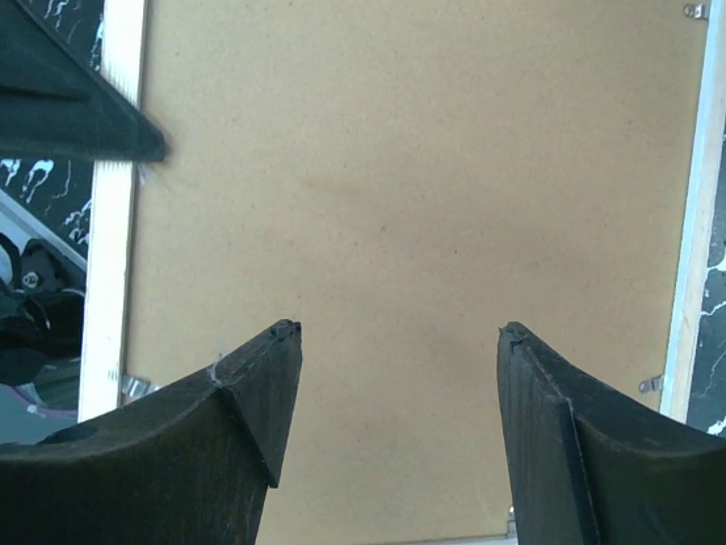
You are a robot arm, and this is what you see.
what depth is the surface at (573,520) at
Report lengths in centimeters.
7.4 cm.
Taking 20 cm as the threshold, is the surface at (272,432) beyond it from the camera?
No.
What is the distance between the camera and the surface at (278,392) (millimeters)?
131 mm.
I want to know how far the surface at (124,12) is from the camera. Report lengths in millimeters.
251 mm.
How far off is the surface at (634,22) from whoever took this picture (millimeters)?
310 mm.
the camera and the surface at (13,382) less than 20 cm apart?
No.
